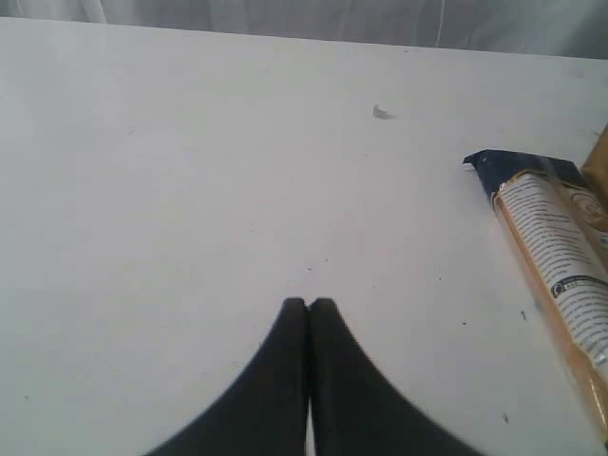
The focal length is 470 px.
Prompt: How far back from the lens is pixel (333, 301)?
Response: about 30.5 cm

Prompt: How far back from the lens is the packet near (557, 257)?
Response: about 30.1 cm

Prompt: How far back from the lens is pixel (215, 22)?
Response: about 78.6 cm

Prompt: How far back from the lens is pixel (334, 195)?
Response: about 39.9 cm

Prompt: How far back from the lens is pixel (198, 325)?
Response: about 29.0 cm

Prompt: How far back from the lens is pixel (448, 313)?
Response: about 30.3 cm

